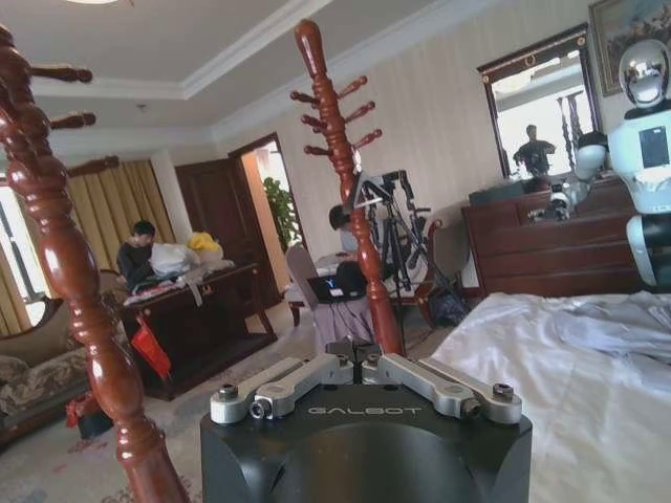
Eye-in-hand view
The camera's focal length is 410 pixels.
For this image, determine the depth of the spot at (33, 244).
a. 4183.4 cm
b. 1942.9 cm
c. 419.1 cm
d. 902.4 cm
c
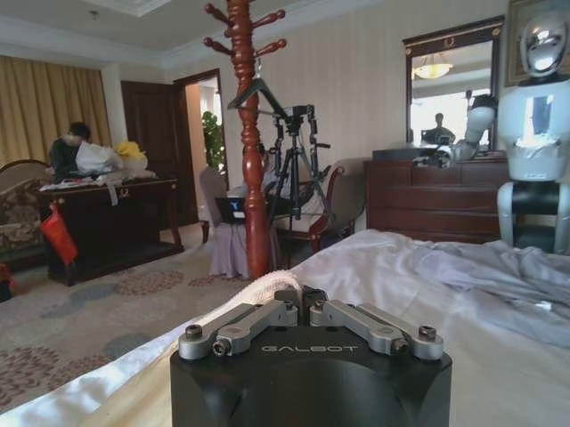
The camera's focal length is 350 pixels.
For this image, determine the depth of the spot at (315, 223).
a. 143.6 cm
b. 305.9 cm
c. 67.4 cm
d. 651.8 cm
b
